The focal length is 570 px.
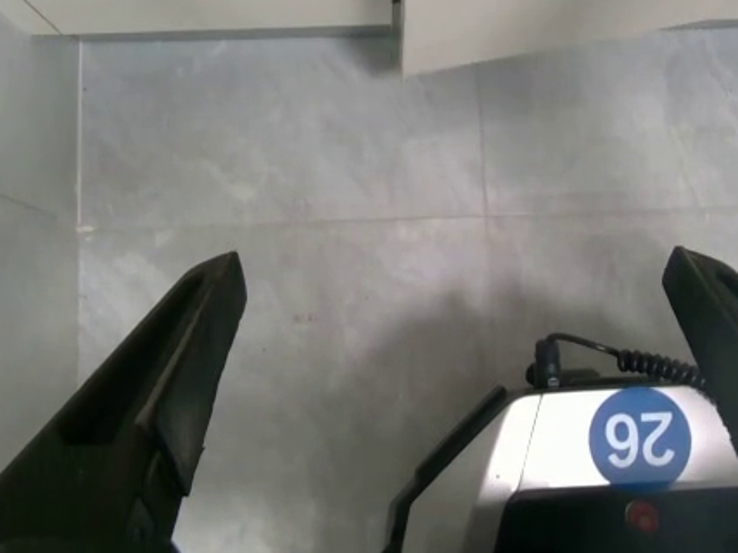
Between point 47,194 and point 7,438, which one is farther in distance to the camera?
point 47,194

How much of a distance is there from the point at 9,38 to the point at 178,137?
0.705ft

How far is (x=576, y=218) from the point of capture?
0.81m

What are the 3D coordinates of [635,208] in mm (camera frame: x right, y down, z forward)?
(393, -102, 808)

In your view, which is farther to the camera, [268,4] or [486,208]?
[486,208]

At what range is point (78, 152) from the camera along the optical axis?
0.83 metres

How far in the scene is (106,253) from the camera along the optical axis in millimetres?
814

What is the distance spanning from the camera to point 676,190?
2.667 feet

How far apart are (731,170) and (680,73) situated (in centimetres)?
16.9

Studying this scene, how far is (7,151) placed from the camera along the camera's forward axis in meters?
0.69

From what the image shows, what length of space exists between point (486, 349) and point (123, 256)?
52.5 centimetres

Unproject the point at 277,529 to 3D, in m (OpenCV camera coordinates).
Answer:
(-0.125, 0.341, 0.754)

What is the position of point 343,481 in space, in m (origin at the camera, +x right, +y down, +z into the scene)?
(-0.037, 0.279, 0.761)

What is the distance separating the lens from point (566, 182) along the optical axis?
0.81 meters

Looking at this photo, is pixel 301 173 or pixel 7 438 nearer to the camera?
pixel 7 438

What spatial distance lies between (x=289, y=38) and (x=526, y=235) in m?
0.45

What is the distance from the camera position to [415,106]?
0.83 metres

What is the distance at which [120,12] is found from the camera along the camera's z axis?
2.254ft

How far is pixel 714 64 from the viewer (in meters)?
0.84

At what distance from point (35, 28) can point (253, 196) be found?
0.32 m

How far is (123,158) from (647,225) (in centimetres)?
76.3
